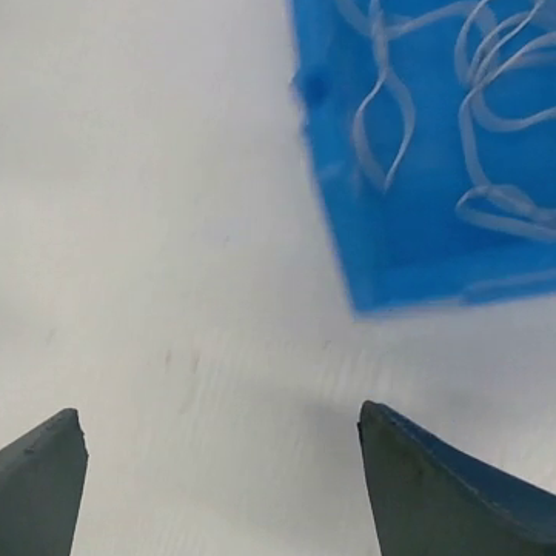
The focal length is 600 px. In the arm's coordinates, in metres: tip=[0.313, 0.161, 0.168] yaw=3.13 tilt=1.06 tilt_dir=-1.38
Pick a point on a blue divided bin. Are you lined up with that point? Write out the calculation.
Blue divided bin: pixel (405, 248)
Spot straight below the gripper: (332, 425)
Offset right in the picture: about 0.038 m
Offset up in the picture: about 0.083 m
Picture right, in the arm's axes = (cos(yaw), sin(yaw)) = (cos(3.13), sin(3.13)) = (-1.000, 0.012)
Picture up, in the arm's axes = (-sin(yaw), cos(yaw)) = (-0.012, -1.000)
Move = offset right * picture right + offset up * picture up = 0.038 * (-1.000, 0.012) + 0.083 * (-0.012, -1.000) = (-0.039, -0.083) m
Target = tip + move = (0.313, 0.161) + (-0.039, -0.083) = (0.274, 0.078) m
Distance to move = sqrt((-0.039)^2 + (-0.083)^2) = 0.092 m
Lined up (within 0.02 m)? 0.092 >= 0.02, so no
